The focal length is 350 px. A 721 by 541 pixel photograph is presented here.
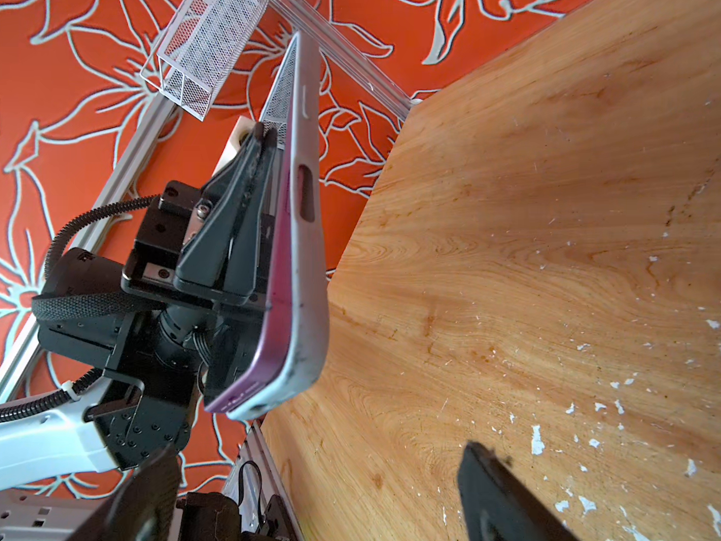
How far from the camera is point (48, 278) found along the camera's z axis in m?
0.206

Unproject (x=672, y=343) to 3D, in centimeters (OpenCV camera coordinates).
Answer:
(19.4, 4.3, 24.5)

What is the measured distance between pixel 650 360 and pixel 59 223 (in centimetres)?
75.5

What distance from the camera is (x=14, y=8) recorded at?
0.478m

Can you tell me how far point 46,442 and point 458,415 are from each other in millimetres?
343

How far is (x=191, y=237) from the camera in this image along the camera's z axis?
183mm

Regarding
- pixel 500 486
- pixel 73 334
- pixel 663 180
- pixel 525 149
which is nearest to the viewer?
pixel 500 486

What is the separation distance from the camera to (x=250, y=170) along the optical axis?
154mm

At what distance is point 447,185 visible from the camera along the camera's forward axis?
0.529 m

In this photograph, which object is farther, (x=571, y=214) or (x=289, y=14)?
(x=289, y=14)

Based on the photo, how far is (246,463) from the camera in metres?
0.634

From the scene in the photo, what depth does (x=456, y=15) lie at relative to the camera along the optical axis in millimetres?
586

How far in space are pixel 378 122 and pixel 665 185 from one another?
61.1cm

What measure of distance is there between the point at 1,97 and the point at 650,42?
85.2 centimetres

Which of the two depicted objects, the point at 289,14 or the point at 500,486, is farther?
the point at 289,14

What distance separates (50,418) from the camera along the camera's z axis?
0.786 feet

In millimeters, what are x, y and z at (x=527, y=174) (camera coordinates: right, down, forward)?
(184, -102, 412)

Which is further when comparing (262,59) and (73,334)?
(262,59)

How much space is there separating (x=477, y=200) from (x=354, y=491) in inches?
14.12

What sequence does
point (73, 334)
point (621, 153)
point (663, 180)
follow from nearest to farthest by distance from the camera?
point (73, 334) → point (663, 180) → point (621, 153)

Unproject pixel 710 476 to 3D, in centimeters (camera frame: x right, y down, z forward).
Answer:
(18.1, 10.1, 20.8)

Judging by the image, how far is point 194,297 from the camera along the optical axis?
19.2 centimetres

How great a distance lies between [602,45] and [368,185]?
469 mm
